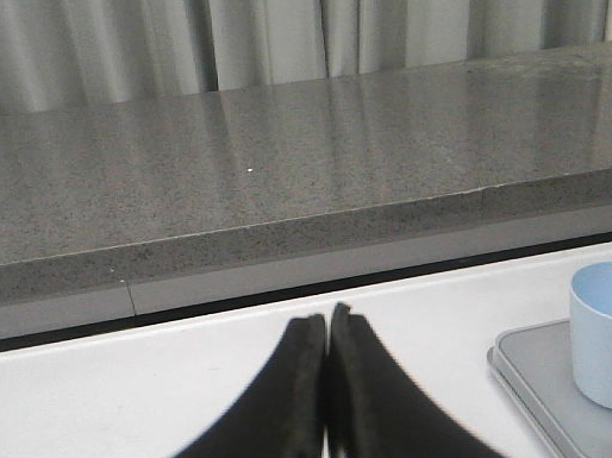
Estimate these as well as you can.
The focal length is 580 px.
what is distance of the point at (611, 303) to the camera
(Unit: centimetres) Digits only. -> 42
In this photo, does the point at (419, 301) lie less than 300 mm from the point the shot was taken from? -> no
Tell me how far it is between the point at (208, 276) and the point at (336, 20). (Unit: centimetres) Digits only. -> 70
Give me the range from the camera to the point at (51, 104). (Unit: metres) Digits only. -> 1.09
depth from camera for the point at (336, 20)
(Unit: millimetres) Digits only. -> 1123
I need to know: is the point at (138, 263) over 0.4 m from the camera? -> yes
